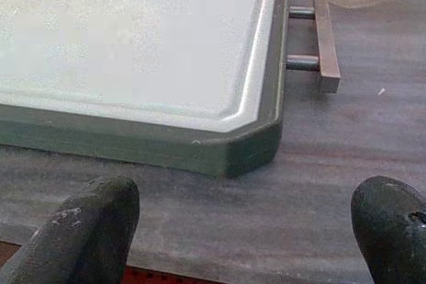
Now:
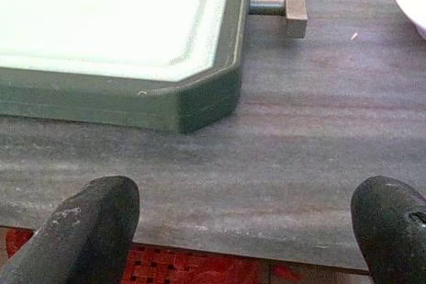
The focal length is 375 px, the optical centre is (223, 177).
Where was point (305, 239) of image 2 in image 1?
[339, 282]
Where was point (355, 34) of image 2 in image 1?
[383, 89]
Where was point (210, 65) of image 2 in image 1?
[255, 119]
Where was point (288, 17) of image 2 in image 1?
[323, 74]
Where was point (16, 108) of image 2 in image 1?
[82, 149]
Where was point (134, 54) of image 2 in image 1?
[188, 106]
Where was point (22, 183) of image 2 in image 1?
hidden
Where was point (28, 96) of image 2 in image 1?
[95, 139]
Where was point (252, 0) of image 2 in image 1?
[288, 57]
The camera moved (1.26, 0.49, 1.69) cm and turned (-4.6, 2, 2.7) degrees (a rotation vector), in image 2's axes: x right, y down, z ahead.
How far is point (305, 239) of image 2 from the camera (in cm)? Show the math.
Same point in image 1: (339, 282)
Lens distortion: small
With the camera's turn undone = (339, 282) rotated by (4.6, -2, -2.7) degrees = (327, 244)
Shift in x = 327 - 305 = 22 px
Pixels from centre = 327 - 223 = 104 px
Depth = (focal length · move right - pixels from centre · move ahead) / shift = (375 · 1.26 - 104 · 1.69) / 22 = (472.5 - 175.76) / 22 = 296.74 / 22 = 13.5 cm
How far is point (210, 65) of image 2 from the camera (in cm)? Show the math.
Same point in image 1: (255, 119)
Lens distortion: small
With the camera's turn undone = (255, 119) rotated by (4.6, -2, -2.7) degrees = (239, 87)
Shift in x = 239 - 210 = 29 px
Pixels from centre = 239 - 223 = 16 px
Depth = (focal length · move right - pixels from centre · move ahead) / shift = (375 · 1.26 - 16 · 1.69) / 29 = (472.5 - 27.04) / 29 = 445.46 / 29 = 15.4 cm
